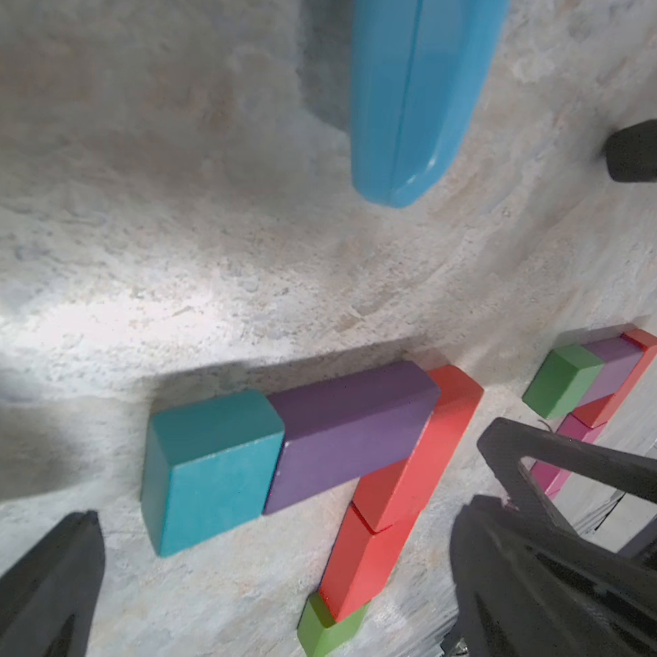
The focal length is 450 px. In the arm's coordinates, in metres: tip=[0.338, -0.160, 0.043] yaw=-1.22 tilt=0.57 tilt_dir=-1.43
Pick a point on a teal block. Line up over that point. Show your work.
Teal block: at (210, 465)
Going straight down, the gripper lands at: (249, 473)
Error right in the image: about -0.009 m
Error up in the image: about 0.010 m
Image right, in the arm's axes = (cos(yaw), sin(yaw)) = (cos(-1.22), sin(-1.22)) = (0.344, -0.939)
Image up, in the arm's axes = (-sin(yaw), cos(yaw)) = (0.939, 0.344)
Move = error right * image right + error up * image up = -0.009 * (0.344, -0.939) + 0.010 * (0.939, 0.344) = (0.006, 0.012) m
Goal = tip + move = (0.338, -0.160) + (0.006, 0.012) = (0.344, -0.148) m
Length of the move = sqrt(0.006^2 + 0.012^2) = 0.013 m
Already lined up (within 0.02 m)? 0.013 < 0.02, so yes
